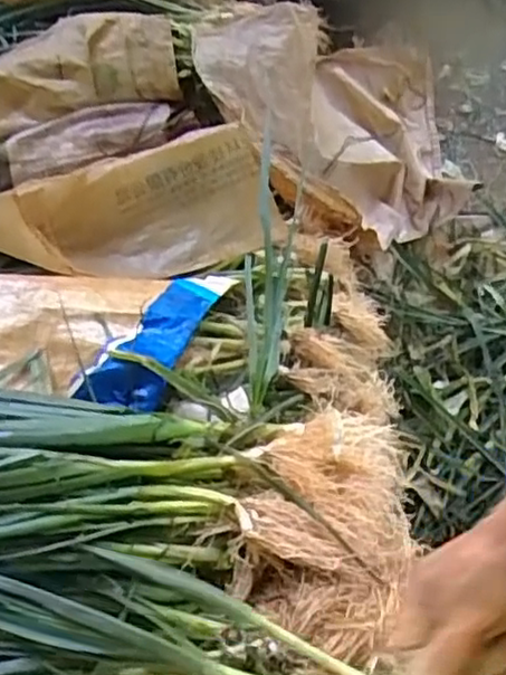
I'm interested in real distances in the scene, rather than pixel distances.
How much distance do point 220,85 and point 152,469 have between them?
0.685 metres

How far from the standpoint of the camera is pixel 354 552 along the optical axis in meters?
0.695

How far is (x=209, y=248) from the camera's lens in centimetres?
105.7

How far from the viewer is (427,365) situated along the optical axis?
1.324 metres

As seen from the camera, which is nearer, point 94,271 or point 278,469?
point 278,469

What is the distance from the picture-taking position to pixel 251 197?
41.60 inches

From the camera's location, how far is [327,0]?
157.0 cm

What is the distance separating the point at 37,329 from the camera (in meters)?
0.871

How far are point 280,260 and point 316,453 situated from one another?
392mm

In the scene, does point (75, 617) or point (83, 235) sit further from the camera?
point (83, 235)

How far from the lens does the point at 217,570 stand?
2.251 feet

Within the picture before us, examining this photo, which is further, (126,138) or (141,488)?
(126,138)

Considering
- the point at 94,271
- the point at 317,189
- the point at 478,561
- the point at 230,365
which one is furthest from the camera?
the point at 317,189

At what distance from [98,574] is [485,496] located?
0.791 m

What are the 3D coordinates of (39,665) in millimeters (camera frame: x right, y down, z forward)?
(-178, 275, 642)

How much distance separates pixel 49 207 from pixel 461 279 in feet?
2.574

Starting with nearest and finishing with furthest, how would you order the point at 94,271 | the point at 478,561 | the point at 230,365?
the point at 478,561 < the point at 230,365 < the point at 94,271

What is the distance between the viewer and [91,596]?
26.11 inches

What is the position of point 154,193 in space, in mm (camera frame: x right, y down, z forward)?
(-139, -205, 1051)

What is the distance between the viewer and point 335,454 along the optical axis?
72.8 cm

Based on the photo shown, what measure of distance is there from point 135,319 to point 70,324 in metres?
0.073

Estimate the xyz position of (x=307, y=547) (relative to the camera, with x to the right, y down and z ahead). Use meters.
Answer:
(0.050, 0.189, 0.672)

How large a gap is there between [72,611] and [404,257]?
3.073 feet
